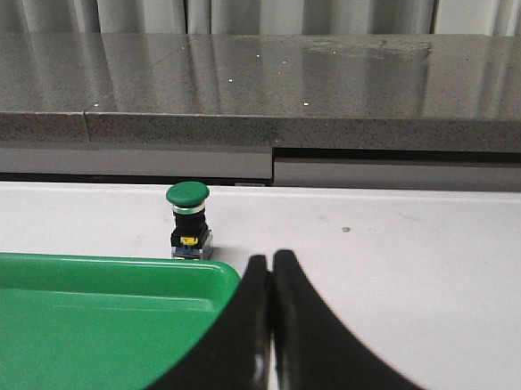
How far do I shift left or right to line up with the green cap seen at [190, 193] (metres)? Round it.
left: 0.07
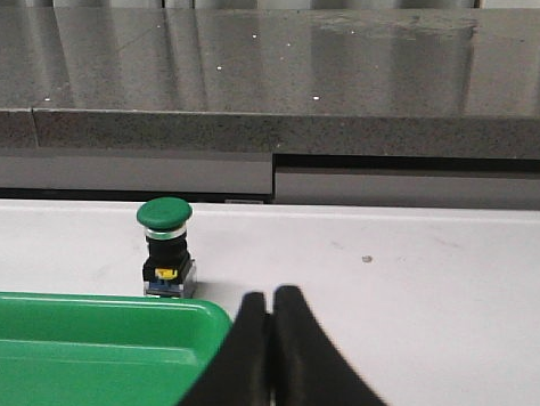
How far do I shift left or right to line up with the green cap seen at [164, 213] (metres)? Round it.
left: 0.08
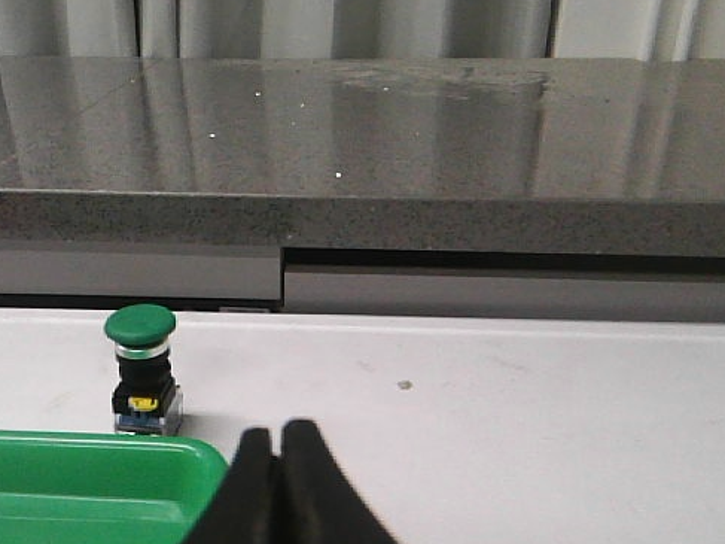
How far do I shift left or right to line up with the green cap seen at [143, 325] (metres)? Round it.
left: 0.07
